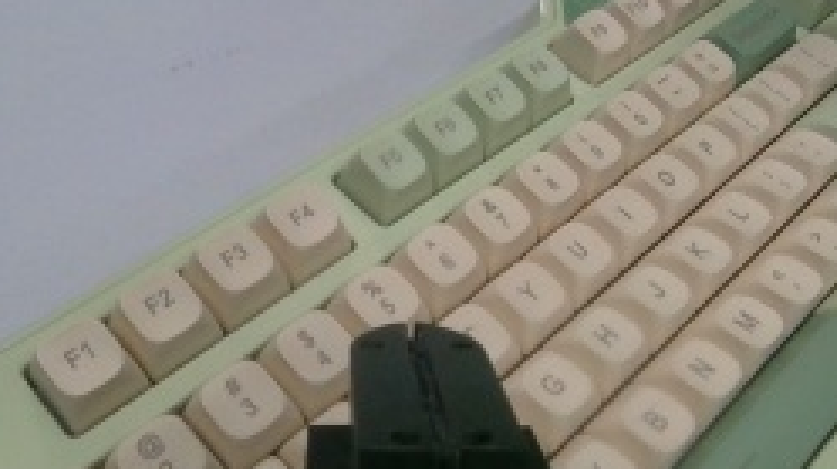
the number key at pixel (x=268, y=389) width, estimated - 17mm
